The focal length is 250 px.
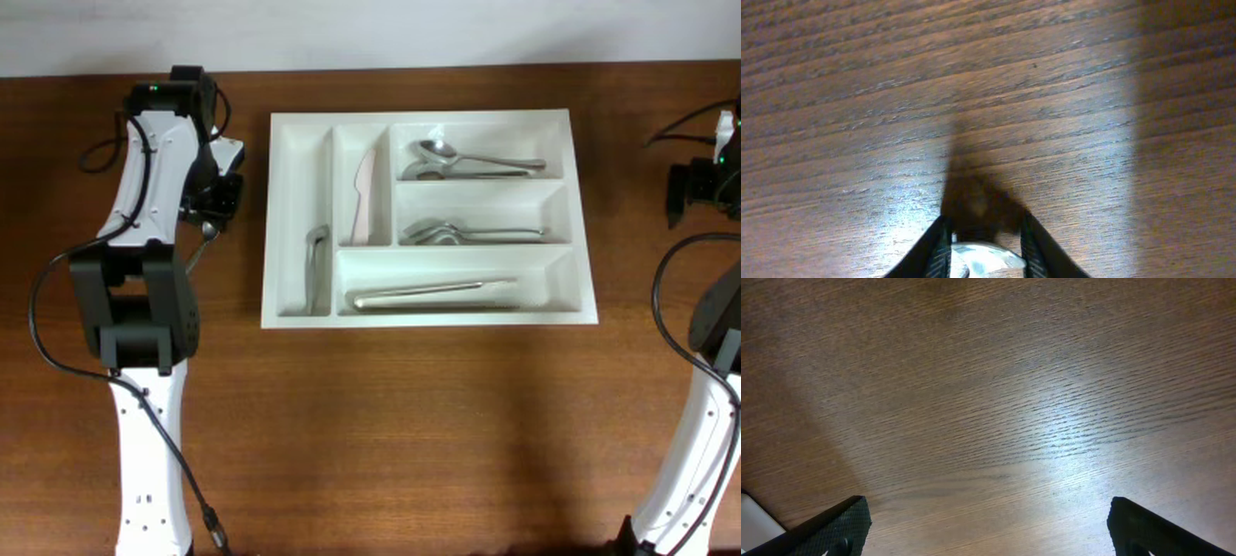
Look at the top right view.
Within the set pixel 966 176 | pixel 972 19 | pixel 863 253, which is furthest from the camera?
pixel 863 253

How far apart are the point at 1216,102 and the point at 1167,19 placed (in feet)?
0.098

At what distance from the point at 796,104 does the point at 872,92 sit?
0.079 ft

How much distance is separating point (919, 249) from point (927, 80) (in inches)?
1.81

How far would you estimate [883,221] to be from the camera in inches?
3.79

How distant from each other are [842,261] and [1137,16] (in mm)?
139

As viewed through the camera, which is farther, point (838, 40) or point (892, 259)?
point (892, 259)

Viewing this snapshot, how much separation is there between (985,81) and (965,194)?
0.041 meters

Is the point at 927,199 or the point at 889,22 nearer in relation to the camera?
the point at 889,22

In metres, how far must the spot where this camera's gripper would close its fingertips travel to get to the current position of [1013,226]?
0.010

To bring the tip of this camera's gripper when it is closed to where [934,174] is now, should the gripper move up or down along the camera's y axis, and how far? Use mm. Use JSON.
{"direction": "up", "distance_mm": 22}

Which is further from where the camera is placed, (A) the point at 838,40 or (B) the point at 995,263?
(B) the point at 995,263

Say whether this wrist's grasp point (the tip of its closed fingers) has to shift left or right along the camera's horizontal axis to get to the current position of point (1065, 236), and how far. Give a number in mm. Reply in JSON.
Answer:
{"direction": "right", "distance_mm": 31}

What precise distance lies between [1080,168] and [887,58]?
67 mm

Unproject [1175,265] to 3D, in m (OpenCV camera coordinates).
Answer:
(0.080, 0.054, 0.107)

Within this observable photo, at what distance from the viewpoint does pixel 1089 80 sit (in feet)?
0.225

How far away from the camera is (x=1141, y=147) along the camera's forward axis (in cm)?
7.9

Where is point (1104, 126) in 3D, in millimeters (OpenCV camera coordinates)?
(35, -4, 76)

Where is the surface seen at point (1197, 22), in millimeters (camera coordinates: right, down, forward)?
(51, -29, 61)

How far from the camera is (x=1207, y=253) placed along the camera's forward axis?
0.336ft

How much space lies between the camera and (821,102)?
0.073 m

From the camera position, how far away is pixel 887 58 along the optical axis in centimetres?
6.7

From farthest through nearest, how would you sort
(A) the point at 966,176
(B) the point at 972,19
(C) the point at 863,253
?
(C) the point at 863,253 > (A) the point at 966,176 > (B) the point at 972,19

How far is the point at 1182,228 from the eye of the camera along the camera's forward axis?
0.315 feet

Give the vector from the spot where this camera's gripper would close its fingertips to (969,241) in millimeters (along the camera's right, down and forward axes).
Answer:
(-7, 7, 5)

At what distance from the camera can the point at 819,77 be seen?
2.74 inches

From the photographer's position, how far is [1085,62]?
67 millimetres
